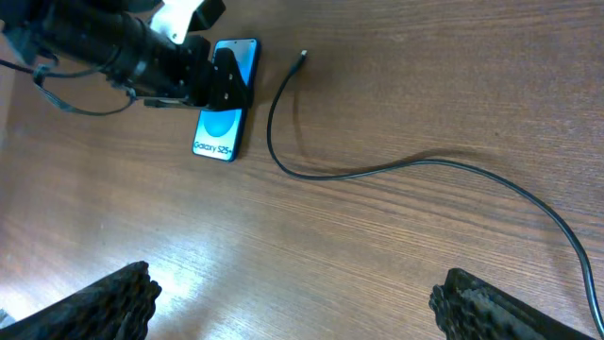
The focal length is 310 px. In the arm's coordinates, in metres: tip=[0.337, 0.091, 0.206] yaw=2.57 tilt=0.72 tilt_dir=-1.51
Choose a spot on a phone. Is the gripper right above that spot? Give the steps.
Phone: pixel (221, 126)
Where the gripper would land: (408, 234)
Gap right in the image ≈ -0.221 m
Gap up in the image ≈ 0.129 m
Image right, in the arm's axes = (cos(yaw), sin(yaw)) = (cos(2.57), sin(2.57)) = (-0.841, 0.541)
Image up, in the arm's axes = (-sin(yaw), cos(yaw)) = (-0.541, -0.841)
Move = gap right × image right + gap up × image up = -0.221 × (-0.841, 0.541) + 0.129 × (-0.541, -0.841) = (0.116, -0.228) m
New position = tip + move = (0.337, 0.091) + (0.116, -0.228) = (0.453, -0.137) m
Distance to move = √(0.116² + (-0.228)²) = 0.256 m
Lined up (within 0.02 m)? 0.256 ≥ 0.02, so no
